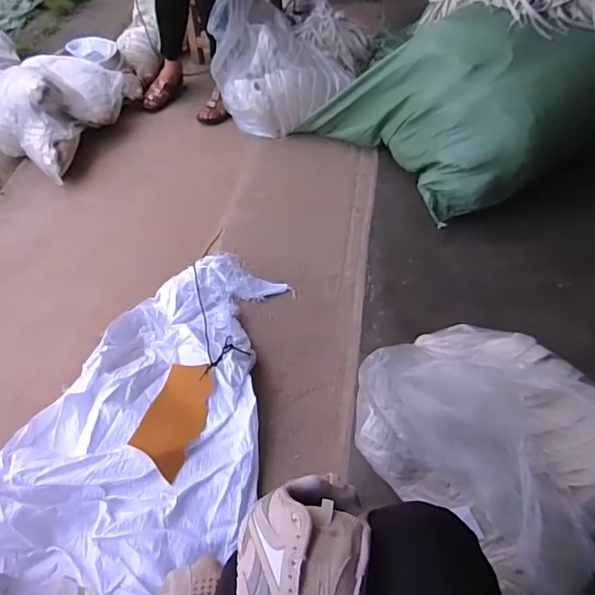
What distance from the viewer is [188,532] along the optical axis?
83.5cm

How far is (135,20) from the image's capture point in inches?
81.23

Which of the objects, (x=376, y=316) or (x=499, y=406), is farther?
(x=376, y=316)

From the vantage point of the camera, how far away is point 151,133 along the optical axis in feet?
5.75

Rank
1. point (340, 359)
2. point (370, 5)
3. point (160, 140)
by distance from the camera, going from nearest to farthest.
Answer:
1. point (340, 359)
2. point (160, 140)
3. point (370, 5)

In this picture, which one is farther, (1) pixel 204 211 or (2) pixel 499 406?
(1) pixel 204 211

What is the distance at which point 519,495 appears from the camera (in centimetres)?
72.0

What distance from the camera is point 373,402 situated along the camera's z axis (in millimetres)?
805

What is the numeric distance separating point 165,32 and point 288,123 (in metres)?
0.53

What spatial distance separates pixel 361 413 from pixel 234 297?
1.639 ft

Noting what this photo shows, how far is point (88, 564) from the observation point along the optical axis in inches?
31.29

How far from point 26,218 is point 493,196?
1.39 metres

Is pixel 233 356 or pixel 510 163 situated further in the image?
pixel 510 163

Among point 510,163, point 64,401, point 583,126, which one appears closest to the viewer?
point 64,401

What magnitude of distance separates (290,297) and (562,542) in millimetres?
733

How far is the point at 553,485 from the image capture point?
2.684ft

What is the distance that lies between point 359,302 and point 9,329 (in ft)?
2.99

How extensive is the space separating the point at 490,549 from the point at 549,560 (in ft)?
0.26

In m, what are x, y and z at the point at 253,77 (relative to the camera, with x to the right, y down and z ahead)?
(-0.149, -0.685, 1.589)

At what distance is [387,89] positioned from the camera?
4.607 ft

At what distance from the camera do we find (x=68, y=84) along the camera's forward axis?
1637 mm

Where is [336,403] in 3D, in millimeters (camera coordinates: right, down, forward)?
(78, 230, 1047)

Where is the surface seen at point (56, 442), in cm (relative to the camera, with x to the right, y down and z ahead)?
(-51.1, 30.9, 96.7)
